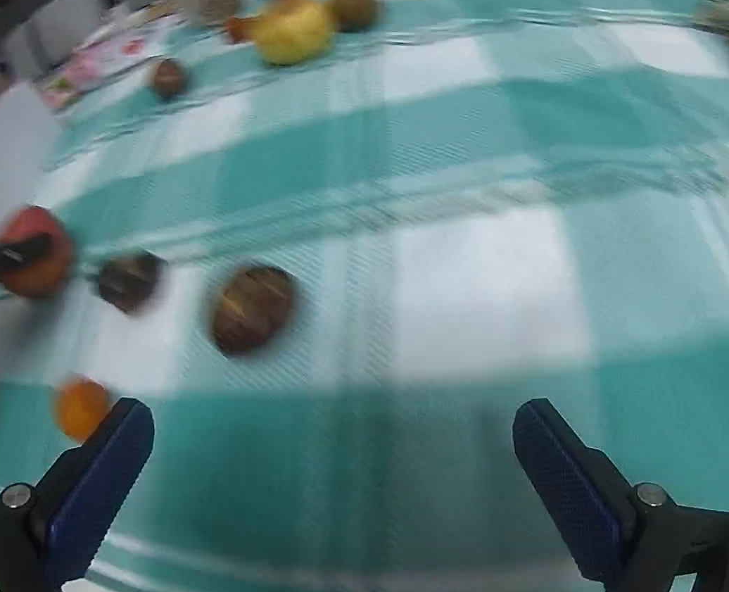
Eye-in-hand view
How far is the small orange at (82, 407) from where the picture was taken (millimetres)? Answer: Maybe 167 millimetres.
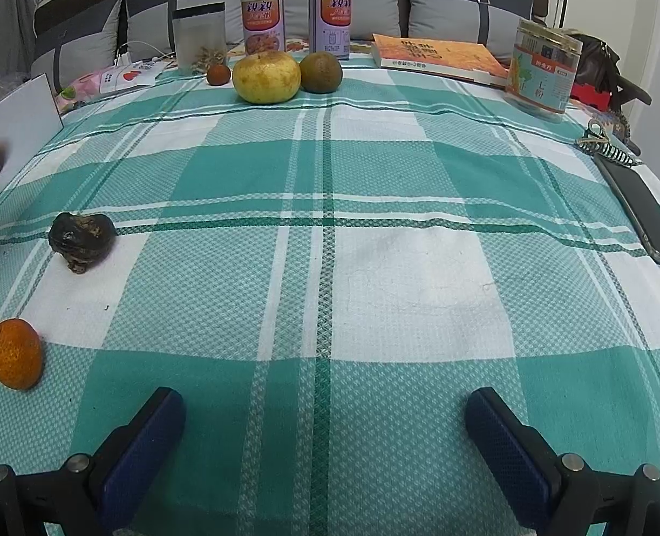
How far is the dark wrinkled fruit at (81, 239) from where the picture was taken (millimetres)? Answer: Maybe 137 millimetres.
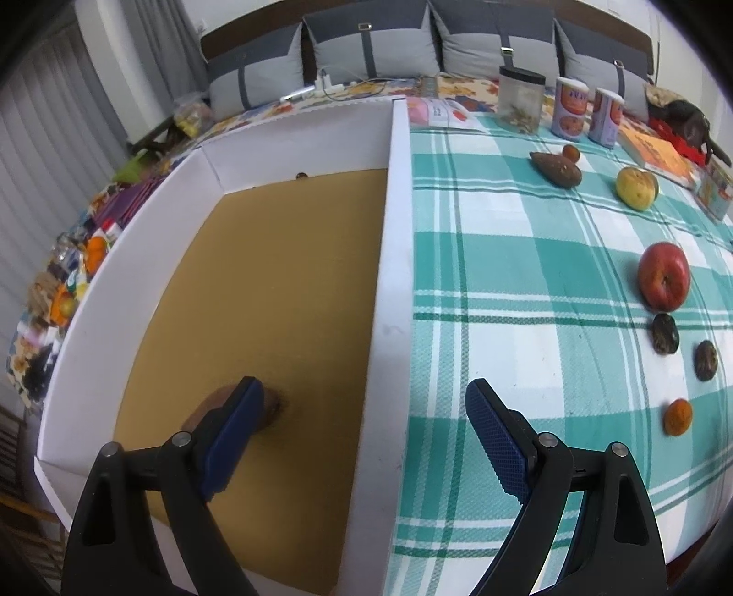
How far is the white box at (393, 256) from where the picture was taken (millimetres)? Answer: Maybe 132 millimetres.
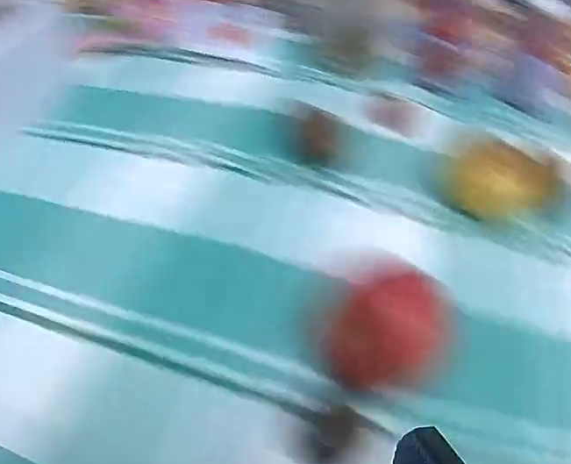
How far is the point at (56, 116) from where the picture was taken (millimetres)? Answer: Maybe 464 millimetres.
